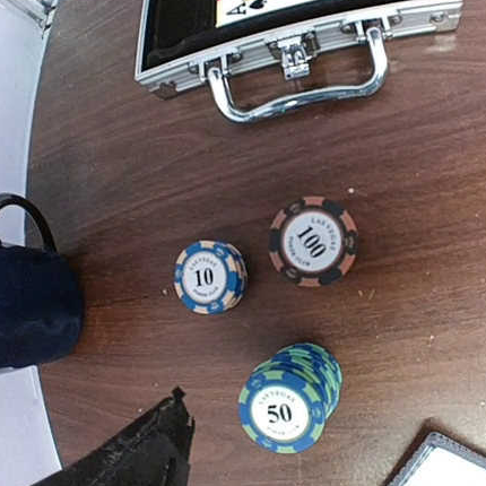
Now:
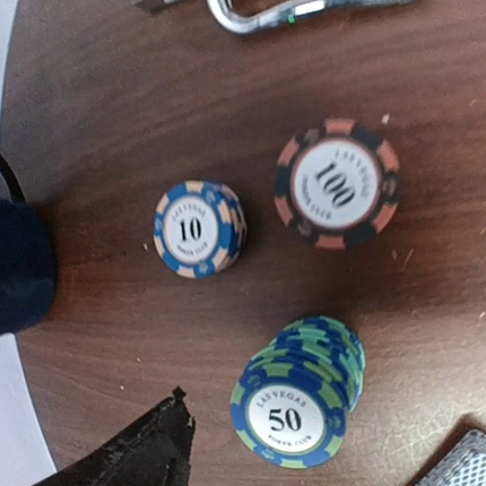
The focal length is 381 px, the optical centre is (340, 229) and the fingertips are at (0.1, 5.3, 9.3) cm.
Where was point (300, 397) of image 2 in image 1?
[290, 395]
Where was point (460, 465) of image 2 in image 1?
[422, 459]
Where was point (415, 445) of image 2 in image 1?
[386, 447]
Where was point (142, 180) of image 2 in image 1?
[162, 238]
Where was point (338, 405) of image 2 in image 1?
[318, 399]
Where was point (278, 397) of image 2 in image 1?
[274, 395]
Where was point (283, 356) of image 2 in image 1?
[277, 365]
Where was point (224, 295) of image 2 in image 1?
[230, 329]
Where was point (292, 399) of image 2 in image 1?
[284, 396]
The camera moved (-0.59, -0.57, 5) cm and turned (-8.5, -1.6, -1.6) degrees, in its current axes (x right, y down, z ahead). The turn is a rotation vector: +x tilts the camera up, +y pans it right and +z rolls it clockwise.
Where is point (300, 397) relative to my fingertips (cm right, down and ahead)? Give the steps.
Match in image 1: (290, 395)
Lens distortion: large, but it mostly cancels out here
Without the rotation = (290, 395) rotated by (8.5, 1.6, 1.6) degrees = (299, 330)
Parallax in y = 330 - 397 = -67 px
Pixels from centre = 330 - 229 = 101 px
Depth = (focal length * move down - pixels from centre * move ahead) / parallax = (381 * (-0.57) - 101 * 5) / (-67) = (-217.17 - 505) / (-67) = -722.17 / (-67) = 10.8 cm
Right of the camera ~ -1.2 cm
Down from the camera ~ 5.1 cm
Offset = (right, down, depth) - fingertips = (-1.2, 5.1, 10.8) - (0.1, 5.3, 9.3) = (-1.3, -0.2, 1.5) cm
If I closed now, would that point be between the fingertips? maybe
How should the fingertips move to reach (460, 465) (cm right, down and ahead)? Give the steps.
Match in image 1: (422, 459)
Lens distortion: large, but it mostly cancels out here
Without the rotation = (422, 459) rotated by (8.5, 1.6, 1.6) degrees = (421, 391)
Parallax in y = 391 - 465 = -74 px
Pixels from centre = 391 - 229 = 162 px
Depth = (focal length * move down - pixels from centre * move ahead) / parallax = (381 * (-0.57) - 162 * 5) / (-74) = (-217.17 - 810) / (-74) = -1027.17 / (-74) = 13.9 cm
Right of the camera ~ 5.2 cm
Down from the camera ~ 10.3 cm
Offset = (right, down, depth) - fingertips = (5.2, 10.3, 13.9) - (0.1, 5.3, 9.3) = (5.1, 5.0, 4.6) cm
If I closed now, would that point be between the fingertips? no
